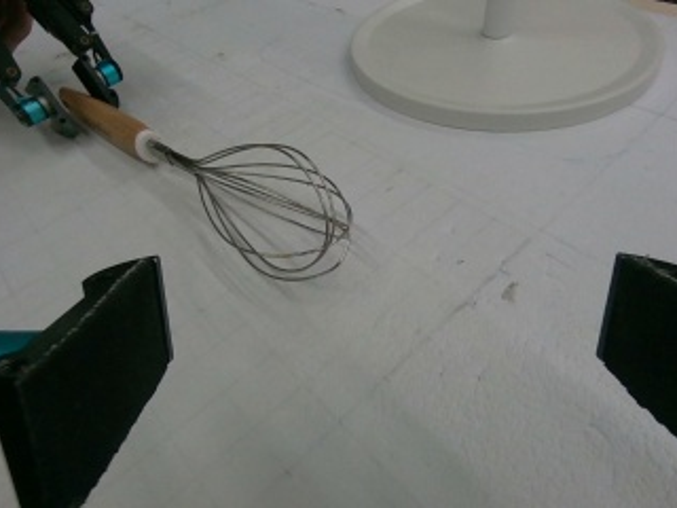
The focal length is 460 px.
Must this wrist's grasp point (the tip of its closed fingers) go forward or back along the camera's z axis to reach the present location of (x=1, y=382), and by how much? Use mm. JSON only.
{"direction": "back", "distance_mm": 58}

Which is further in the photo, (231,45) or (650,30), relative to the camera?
(231,45)

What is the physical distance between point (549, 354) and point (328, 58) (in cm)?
27.4

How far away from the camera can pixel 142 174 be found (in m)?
0.274

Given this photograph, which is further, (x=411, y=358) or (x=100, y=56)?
(x=100, y=56)

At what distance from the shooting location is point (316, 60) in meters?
0.351

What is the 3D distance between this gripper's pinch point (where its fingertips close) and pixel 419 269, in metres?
0.094

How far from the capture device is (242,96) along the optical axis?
32.5 cm

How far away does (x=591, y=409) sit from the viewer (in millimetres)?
155

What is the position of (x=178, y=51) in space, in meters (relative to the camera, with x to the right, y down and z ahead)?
(-0.136, -0.172, 0.388)

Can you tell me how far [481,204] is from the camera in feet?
0.742

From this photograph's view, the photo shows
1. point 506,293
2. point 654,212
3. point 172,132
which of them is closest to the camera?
point 506,293

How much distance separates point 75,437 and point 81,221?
219 millimetres

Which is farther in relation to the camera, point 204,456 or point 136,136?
point 136,136

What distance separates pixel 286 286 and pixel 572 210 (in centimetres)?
13.8

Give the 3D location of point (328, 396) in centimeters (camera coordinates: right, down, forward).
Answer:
(-0.3, 5.2, 16.8)

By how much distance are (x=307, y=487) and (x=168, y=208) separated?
165 mm

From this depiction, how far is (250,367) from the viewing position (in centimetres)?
17.9

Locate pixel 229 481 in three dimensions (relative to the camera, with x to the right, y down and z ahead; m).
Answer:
(-0.036, 0.075, 0.151)

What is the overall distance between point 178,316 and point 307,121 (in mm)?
154

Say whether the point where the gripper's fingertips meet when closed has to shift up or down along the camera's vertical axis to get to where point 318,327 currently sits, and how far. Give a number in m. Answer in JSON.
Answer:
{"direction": "down", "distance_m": 0.023}

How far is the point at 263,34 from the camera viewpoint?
394 mm

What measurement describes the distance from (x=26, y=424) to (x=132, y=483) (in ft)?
0.387

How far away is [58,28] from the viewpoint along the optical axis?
11.54 inches

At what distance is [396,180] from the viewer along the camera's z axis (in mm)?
244

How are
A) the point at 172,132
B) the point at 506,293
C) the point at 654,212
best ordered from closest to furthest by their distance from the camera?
1. the point at 506,293
2. the point at 654,212
3. the point at 172,132

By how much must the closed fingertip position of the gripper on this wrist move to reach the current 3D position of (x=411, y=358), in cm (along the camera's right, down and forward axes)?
(2.0, 3.3, 6.2)
